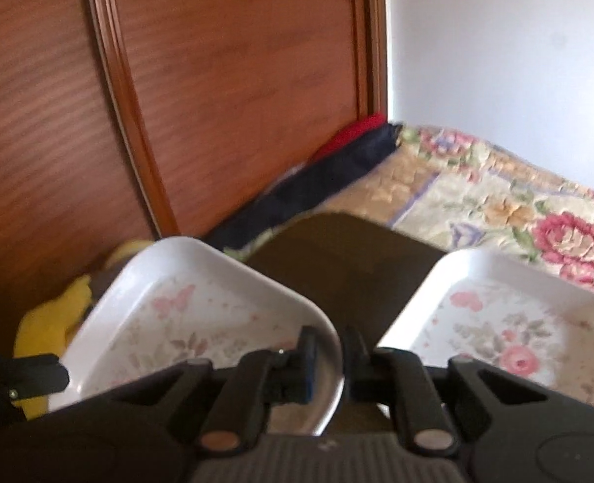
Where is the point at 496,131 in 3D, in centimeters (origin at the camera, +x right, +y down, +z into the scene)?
(99.6, -56.6, 157.8)

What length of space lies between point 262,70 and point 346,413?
0.723 m

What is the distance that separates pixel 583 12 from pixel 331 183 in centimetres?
137.8

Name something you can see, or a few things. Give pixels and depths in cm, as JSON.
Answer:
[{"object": "wooden wardrobe", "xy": [228, 73], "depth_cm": 66.9}, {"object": "dark table", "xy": [341, 245], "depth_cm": 29.0}]

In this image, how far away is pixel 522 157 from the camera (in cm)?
153.9

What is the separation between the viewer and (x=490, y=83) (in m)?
1.461

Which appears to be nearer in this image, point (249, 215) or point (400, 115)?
point (249, 215)

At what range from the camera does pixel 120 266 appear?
487 millimetres

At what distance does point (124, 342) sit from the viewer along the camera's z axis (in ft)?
0.578

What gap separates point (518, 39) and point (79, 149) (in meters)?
1.709

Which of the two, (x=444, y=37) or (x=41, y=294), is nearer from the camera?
(x=41, y=294)

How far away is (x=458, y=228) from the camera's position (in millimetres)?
771

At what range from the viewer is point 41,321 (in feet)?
1.436

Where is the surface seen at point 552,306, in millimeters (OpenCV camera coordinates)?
(173, 45, 200)

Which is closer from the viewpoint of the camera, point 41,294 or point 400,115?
point 41,294

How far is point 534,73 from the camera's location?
1264 mm

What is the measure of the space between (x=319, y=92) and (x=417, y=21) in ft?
3.727

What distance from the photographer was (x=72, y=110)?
1.649 ft
